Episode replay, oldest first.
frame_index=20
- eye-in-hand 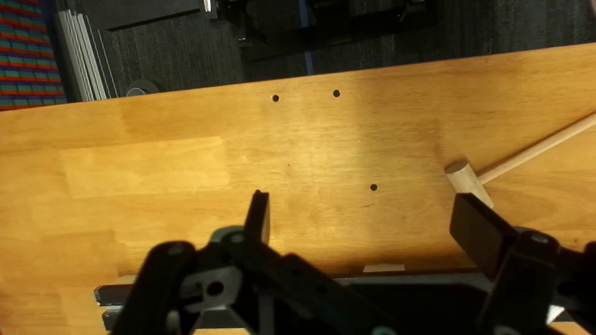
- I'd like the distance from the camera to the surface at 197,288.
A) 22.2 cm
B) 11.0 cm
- B)
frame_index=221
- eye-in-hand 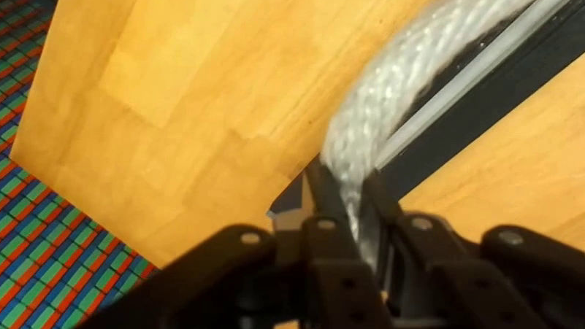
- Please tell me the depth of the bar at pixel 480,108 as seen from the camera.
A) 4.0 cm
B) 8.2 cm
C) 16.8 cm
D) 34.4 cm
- D)
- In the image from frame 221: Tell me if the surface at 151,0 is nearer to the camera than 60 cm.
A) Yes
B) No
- A)
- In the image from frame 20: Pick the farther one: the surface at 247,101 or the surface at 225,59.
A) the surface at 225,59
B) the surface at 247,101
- A)
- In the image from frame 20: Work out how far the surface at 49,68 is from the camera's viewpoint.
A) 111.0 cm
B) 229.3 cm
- A)
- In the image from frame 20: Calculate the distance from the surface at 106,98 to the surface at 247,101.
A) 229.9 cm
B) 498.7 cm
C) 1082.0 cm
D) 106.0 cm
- D)
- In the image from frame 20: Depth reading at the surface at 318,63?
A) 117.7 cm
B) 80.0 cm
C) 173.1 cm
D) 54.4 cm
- A)
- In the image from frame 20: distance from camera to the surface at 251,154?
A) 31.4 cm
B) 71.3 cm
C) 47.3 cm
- C)
